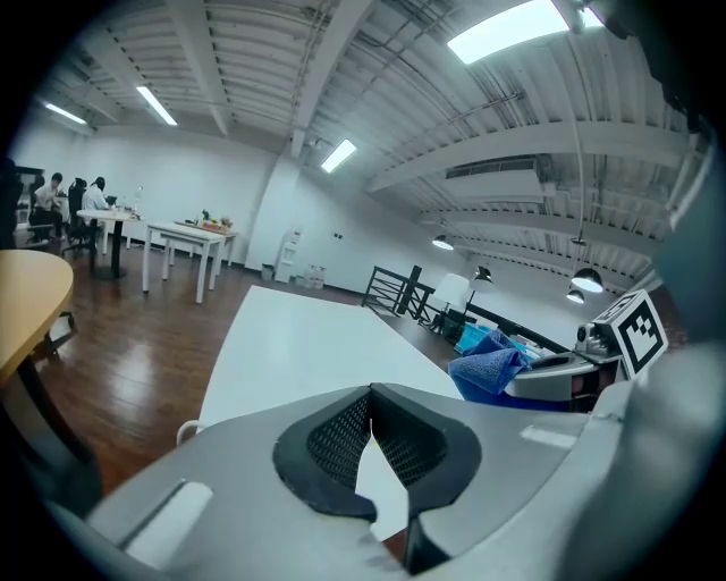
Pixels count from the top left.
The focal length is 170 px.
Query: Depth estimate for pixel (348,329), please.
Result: It's roughly 0.59 m from the lens.
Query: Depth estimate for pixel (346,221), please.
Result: It's roughly 4.06 m from the lens.
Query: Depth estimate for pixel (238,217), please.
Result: It's roughly 2.97 m from the lens.
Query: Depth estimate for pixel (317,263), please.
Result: It's roughly 4.05 m from the lens.
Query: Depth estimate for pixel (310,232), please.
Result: It's roughly 3.76 m from the lens.
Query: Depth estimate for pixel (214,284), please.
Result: It's roughly 2.16 m from the lens.
